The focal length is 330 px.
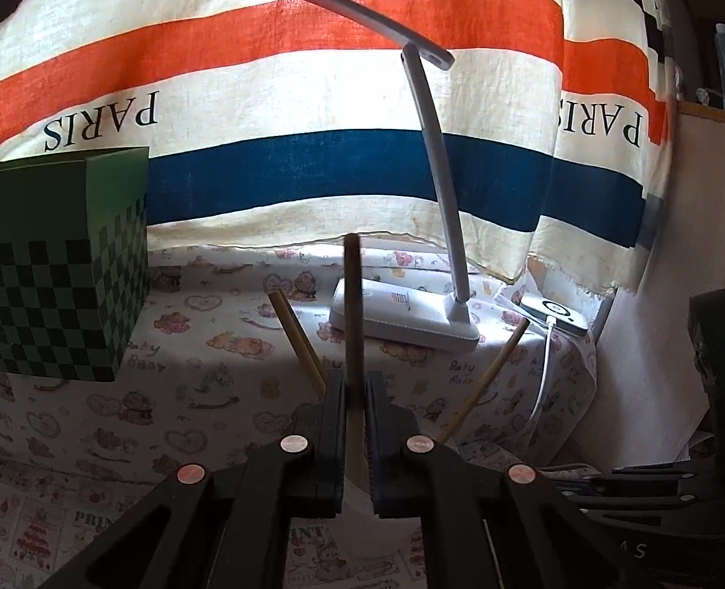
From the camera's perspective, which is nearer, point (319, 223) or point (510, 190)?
point (510, 190)

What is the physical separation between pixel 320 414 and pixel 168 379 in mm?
157

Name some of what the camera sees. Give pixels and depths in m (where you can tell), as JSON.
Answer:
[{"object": "cable", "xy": [547, 356]}, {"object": "white desk lamp", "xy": [401, 321], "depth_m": 0.271}, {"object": "striped cloth", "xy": [299, 94], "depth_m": 0.247}, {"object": "wooden chopstick", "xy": [352, 299], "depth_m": 0.104}, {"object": "green checkered box", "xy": [39, 279]}]

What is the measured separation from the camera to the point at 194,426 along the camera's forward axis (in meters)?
0.219

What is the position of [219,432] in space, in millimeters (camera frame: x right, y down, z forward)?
(-112, 110, 230)

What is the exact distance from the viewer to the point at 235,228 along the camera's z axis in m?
0.285

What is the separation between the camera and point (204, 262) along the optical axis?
0.282 meters

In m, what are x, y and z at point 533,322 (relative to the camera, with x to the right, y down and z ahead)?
(0.200, 0.033, 0.351)

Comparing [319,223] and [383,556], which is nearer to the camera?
[383,556]

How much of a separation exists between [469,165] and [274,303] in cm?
18.4

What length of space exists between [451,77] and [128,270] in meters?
0.293

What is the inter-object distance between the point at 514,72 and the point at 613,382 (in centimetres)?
39.5

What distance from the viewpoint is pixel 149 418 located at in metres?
0.202

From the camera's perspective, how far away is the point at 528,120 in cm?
20.3

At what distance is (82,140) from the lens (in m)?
0.199

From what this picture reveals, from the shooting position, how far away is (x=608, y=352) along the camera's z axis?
360mm

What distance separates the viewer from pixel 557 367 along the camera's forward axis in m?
0.359
